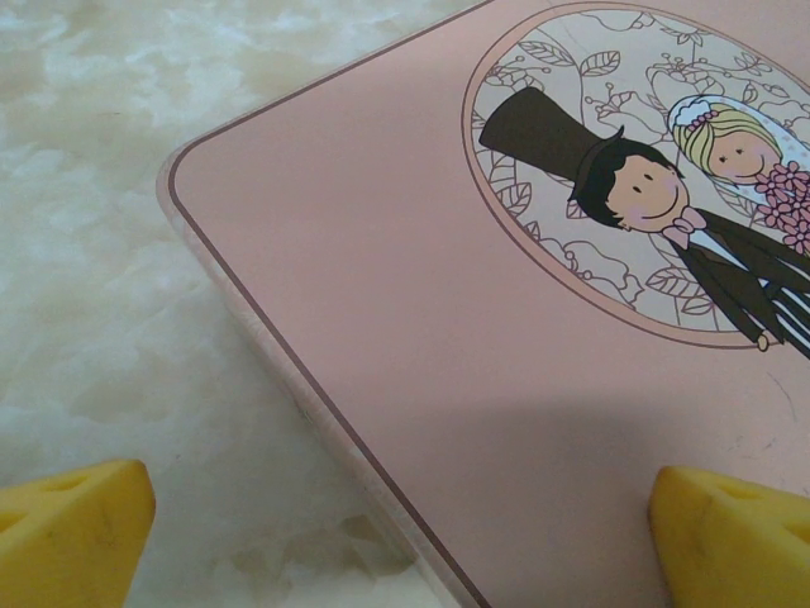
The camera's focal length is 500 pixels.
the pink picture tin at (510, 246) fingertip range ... 6.1 centimetres
